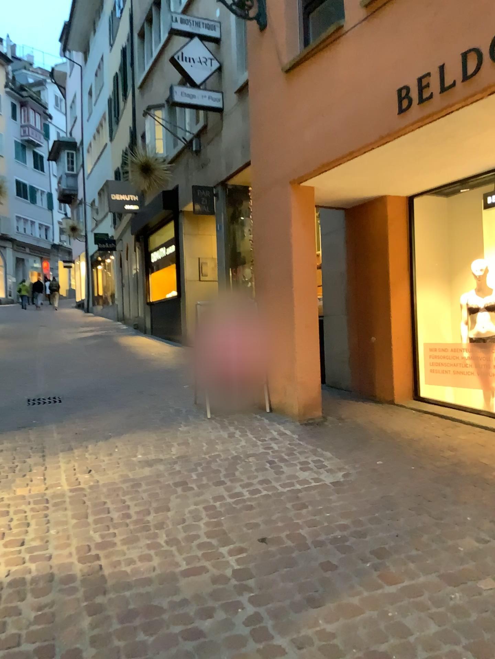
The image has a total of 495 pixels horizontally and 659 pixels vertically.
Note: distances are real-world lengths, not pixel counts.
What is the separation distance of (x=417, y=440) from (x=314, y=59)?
331cm

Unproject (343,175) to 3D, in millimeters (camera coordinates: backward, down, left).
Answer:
(-4680, -1261, -825)

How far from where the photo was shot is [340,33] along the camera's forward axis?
14.2ft

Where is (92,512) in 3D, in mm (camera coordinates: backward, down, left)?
(-3068, 1067, 861)

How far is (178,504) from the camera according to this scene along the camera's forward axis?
3.16 meters

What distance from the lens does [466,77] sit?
3297 mm

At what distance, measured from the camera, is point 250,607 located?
2.16m

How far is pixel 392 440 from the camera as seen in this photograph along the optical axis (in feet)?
14.0

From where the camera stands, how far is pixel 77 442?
4391 mm

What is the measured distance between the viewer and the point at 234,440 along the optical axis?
4.43 metres

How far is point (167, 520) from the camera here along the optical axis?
9.71ft

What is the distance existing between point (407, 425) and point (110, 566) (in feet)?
9.73

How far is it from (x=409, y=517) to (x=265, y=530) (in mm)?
793

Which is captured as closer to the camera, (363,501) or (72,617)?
(72,617)

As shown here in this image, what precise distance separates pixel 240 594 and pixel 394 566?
2.39 ft

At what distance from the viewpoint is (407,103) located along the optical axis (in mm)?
3680

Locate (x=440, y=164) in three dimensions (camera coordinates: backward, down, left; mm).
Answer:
(-4344, -1253, -1544)

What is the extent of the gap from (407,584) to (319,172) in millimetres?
3338

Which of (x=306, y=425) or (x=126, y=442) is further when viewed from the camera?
(x=306, y=425)

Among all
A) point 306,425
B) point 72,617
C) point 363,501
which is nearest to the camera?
point 72,617

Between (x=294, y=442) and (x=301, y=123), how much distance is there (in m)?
2.78

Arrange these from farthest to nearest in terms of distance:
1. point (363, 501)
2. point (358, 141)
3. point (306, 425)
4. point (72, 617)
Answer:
point (306, 425)
point (358, 141)
point (363, 501)
point (72, 617)
